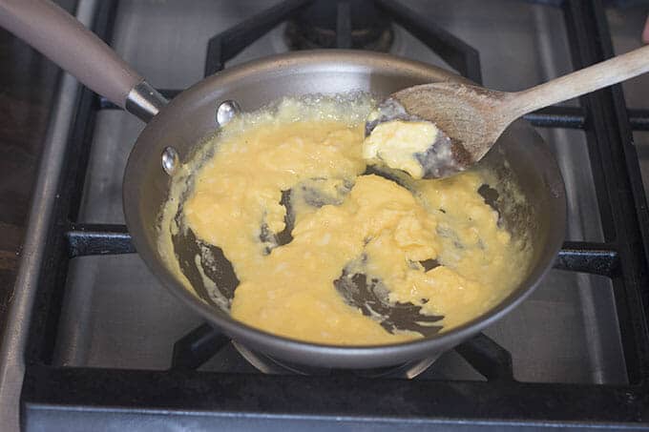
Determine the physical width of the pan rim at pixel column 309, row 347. around 23.5 cm
